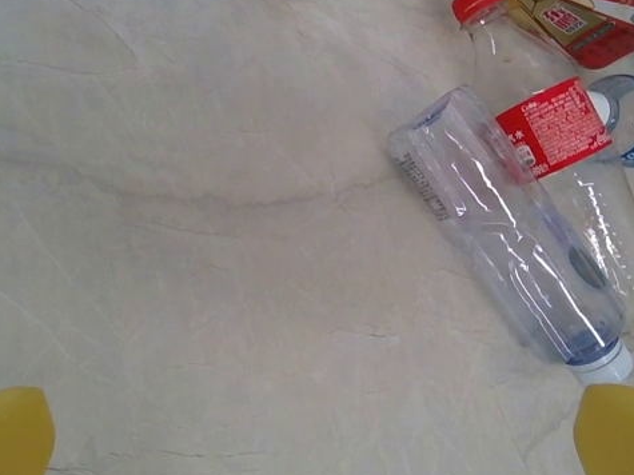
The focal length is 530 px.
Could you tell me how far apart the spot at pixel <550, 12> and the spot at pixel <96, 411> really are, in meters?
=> 0.38 m
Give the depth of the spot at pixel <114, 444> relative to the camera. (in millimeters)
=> Close to 192 mm.
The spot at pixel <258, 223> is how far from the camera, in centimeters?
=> Roughly 25 cm.
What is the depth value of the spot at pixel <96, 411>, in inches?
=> I'd estimate 8 in.
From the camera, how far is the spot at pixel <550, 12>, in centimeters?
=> The depth is 37 cm.
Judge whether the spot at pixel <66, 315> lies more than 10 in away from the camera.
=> No
